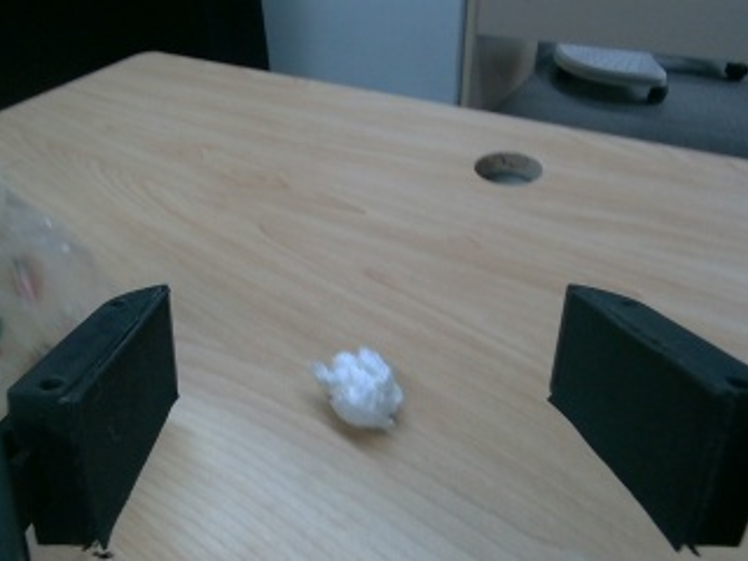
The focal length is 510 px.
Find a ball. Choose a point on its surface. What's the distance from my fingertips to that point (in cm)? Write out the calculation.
Where the fingertips would meet: at (361, 309), depth: about 11.2 cm
Ball: at (361, 389), depth: about 21.8 cm
Forward = object depth - fingertip depth = 21.8 - 11.2 = 10.6 cm
Right of the fingertips: about 0.8 cm
Down from the fingertips: about 4.0 cm
Straight-line distance = sqrt(forward^2 + right^2 + down^2) = sqrt(10.6^2 + 0.8^2 + 4.0^2) = 11.4 cm
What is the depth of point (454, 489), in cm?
20.8
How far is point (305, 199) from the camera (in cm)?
38.0
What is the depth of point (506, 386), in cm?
24.1
